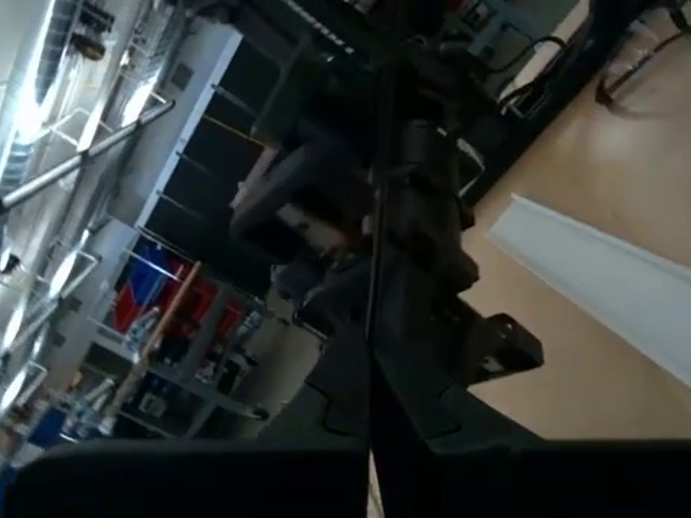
camera range to the point at (x=5, y=453) ... 15.4 ft
distance from camera to the point at (x=562, y=225) ... 1.3 ft
camera range to the point at (x=218, y=104) ... 14.3 ft
